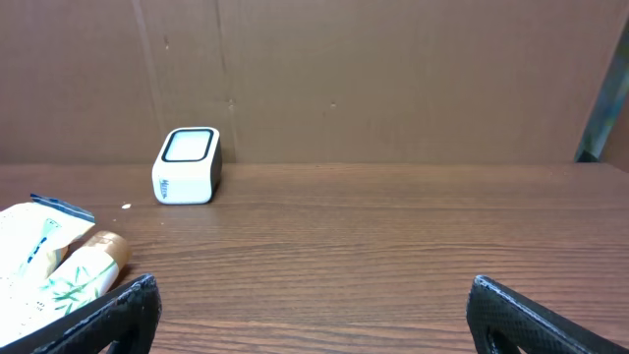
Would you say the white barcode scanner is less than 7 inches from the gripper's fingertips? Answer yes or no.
No.
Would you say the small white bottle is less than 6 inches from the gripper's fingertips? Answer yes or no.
No.
